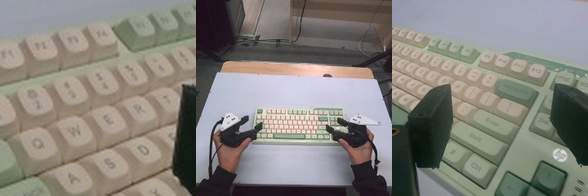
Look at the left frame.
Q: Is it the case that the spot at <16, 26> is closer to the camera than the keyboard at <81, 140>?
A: No
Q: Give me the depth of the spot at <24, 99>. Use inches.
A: 7.0 in or so.
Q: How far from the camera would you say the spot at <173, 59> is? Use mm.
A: The depth is 235 mm.
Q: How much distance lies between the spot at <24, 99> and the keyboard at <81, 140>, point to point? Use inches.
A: roughly 1.1 in
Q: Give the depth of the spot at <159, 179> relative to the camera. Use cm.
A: Somewhere near 18.1 cm.
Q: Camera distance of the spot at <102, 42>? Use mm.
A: Roughly 221 mm from the viewpoint.
